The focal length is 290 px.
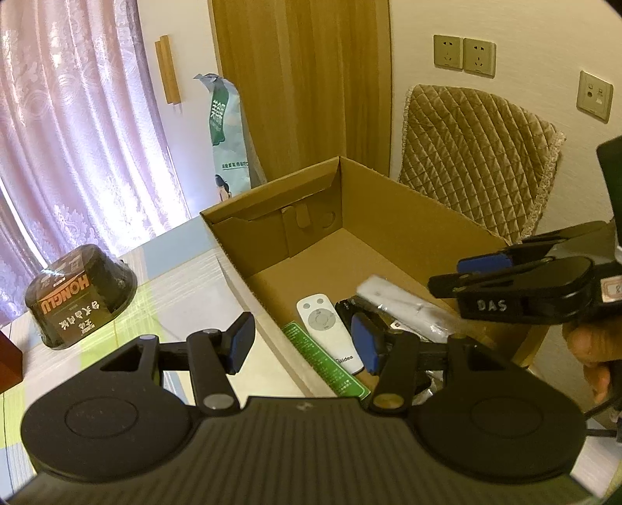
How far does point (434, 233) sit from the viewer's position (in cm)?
30.5

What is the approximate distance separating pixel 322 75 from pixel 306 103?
77 mm

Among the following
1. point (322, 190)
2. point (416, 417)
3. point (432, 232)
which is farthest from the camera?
point (322, 190)

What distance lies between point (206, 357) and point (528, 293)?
137 millimetres

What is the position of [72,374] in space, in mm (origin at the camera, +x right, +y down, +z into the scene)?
(-327, 179, 281)

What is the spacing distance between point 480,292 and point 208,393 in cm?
14.1

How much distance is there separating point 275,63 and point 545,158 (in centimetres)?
57.3

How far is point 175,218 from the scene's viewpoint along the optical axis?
134.2cm

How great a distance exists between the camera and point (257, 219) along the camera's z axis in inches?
14.20

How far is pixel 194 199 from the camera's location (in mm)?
1116

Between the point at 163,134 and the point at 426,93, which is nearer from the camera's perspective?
the point at 426,93

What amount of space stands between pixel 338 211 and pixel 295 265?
0.108 metres

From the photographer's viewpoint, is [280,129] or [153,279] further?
[280,129]

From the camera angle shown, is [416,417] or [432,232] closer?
[416,417]

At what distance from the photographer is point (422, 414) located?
53mm

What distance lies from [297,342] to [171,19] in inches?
31.17

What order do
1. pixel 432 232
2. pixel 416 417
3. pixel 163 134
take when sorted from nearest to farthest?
1. pixel 416 417
2. pixel 432 232
3. pixel 163 134

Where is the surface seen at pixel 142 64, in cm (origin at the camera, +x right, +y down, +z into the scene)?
(-65.7, -74.4, 86.3)

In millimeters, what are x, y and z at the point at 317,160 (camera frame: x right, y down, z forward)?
(30, -212, 683)

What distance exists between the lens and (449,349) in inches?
3.25

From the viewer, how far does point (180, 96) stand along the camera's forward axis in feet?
2.263

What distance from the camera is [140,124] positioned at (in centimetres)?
100.7

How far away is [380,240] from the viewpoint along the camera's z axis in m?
0.401
